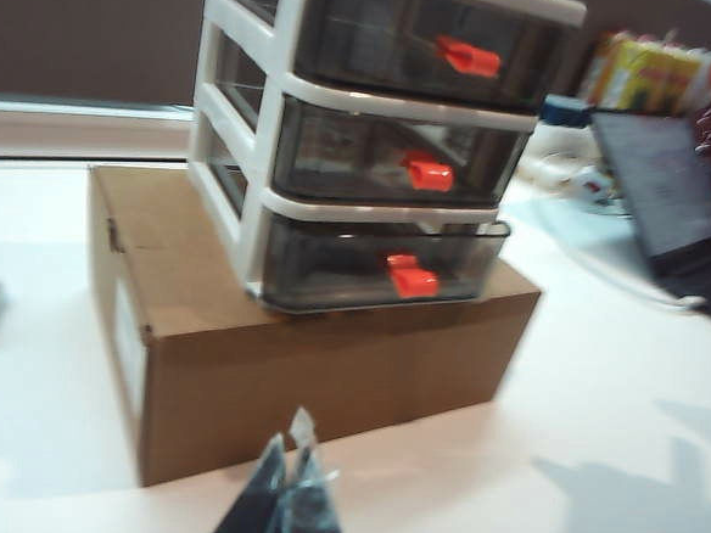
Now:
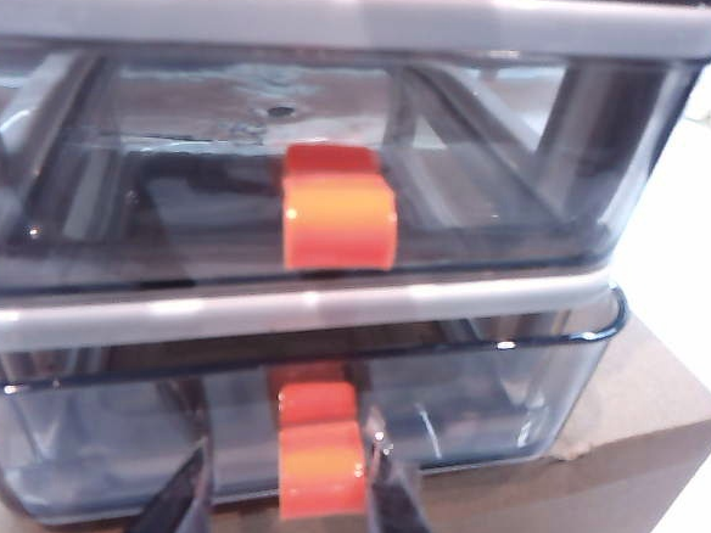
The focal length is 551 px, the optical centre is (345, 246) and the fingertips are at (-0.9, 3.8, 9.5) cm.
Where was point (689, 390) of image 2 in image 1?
[523, 281]
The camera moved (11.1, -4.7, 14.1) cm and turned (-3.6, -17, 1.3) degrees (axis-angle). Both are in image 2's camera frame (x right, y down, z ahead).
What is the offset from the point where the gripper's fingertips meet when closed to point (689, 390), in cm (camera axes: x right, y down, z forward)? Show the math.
Match in image 1: (523, 281)
Lens distortion: small
Without the rotation = (523, 281) rotated by (3.6, 17, -1.3) degrees = (729, 242)
Shift in y = 242 - 390 = -148 px
Pixels from centre = 242 - 246 = -4 px
Depth = (focal length * move down - pixels from centre * move ahead) / shift = (551 * (-4.7) - (-4) * 14.1) / (-148) = (-2589.7 - (-56.4)) / (-148) = -2533.3 / (-148) = 17.1 cm
Right of the camera = (x - centre x) * depth / focal length = (689 - 345) * 17.1 / 551 = 10.7 cm
Down from the camera = (y - centre y) * depth / focal length = (390 - 246) * 17.1 / 551 = 4.5 cm
From the fingertips = (right, down, depth) - fingertips = (10.7, 4.5, 17.1) - (-0.9, 3.8, 9.5) = (11.6, 0.7, 7.6) cm
Would the fingertips close on that exact spot? no
